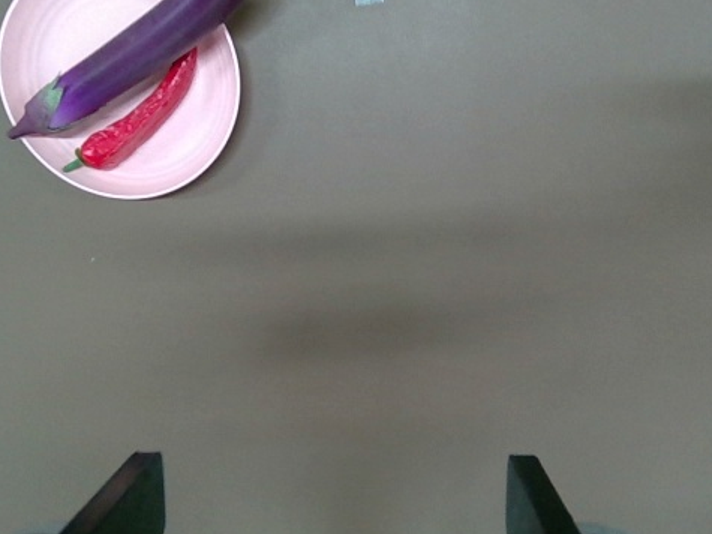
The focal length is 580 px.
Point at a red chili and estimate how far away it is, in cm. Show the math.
Location: (111, 143)
Edges: (86, 166), (194, 71)
Span in pixels = √((194 − 86)² + (166 − 71)²) = 144 px
True span ≈ 12.4 cm
Depth = focal length × true span ÷ span in pixels = 580 × 12.4 ÷ 144 = 49.9 cm
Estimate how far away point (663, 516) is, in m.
0.616
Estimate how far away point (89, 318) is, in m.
0.552
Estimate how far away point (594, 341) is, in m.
0.568
